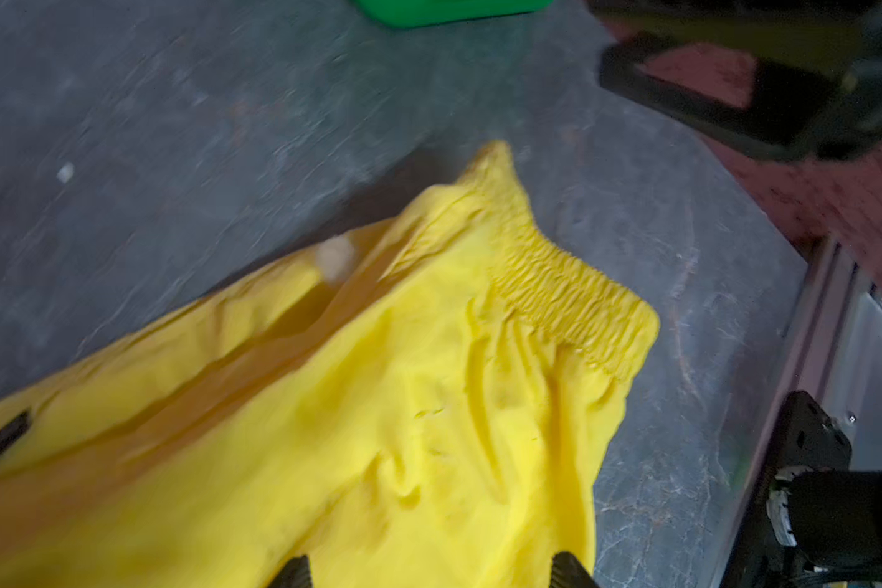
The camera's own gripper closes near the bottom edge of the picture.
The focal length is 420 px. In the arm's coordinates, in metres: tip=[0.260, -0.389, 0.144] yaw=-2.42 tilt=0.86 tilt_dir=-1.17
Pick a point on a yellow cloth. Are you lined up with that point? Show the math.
Yellow cloth: pixel (379, 422)
Spot straight below the gripper: (342, 537)
Offset right in the picture ≈ 0.011 m
Offset up in the picture ≈ 0.047 m
Picture right, in the arm's axes = (cos(yaw), sin(yaw)) = (cos(-2.42), sin(-2.42)) = (-0.751, -0.661)
Picture up, in the arm's axes = (-sin(yaw), cos(yaw)) = (0.661, -0.751)
Move = offset right · picture right + offset up · picture up = 0.011 · (-0.751, -0.661) + 0.047 · (0.661, -0.751) = (0.023, -0.043) m
Target = tip + move = (0.260, -0.389) + (0.023, -0.043) = (0.283, -0.432) m
Distance to move = √(0.023² + (-0.043)²) = 0.049 m
Lined up (within 0.02 m)? 0.049 ≥ 0.02, so no
